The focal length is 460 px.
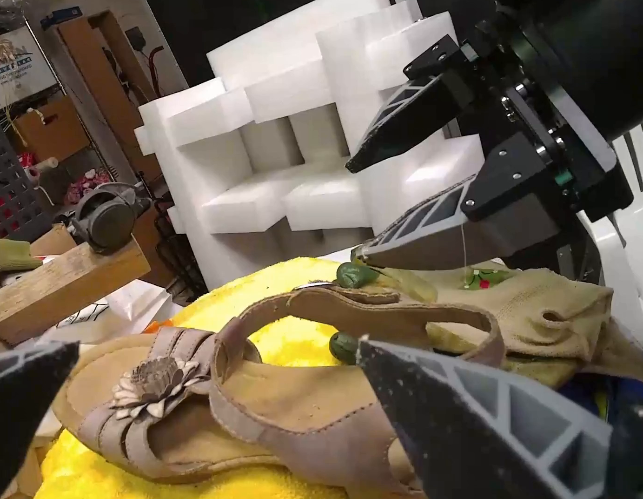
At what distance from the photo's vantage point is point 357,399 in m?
0.22

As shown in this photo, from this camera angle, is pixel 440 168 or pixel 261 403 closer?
pixel 261 403

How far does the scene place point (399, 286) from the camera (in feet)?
0.98

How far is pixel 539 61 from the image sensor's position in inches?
7.02

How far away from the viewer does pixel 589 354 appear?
0.26 metres

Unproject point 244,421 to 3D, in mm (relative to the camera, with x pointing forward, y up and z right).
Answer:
(167, -64, -27)

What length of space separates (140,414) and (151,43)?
128.58 inches

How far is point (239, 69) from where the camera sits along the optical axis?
1.18 meters

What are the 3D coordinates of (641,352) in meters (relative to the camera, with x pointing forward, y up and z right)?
(0.280, -0.063, 0.196)

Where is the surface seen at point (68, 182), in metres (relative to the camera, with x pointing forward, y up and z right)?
(2.084, 0.338, -1.266)

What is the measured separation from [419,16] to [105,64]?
7.275 ft

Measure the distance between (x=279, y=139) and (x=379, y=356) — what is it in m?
1.21

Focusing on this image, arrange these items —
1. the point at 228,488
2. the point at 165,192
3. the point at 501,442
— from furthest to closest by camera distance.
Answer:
the point at 165,192
the point at 228,488
the point at 501,442

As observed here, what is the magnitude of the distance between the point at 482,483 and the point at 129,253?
1.151ft

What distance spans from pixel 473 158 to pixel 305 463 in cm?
91.9

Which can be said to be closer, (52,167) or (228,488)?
(228,488)

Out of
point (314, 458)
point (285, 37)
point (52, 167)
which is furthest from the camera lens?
point (52, 167)

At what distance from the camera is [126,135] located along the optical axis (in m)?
2.55

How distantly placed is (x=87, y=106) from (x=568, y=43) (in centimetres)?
277.6

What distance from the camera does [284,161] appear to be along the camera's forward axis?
4.278 feet

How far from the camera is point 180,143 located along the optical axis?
1.14 m

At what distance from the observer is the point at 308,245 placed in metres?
1.34

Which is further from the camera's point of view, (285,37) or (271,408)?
(285,37)
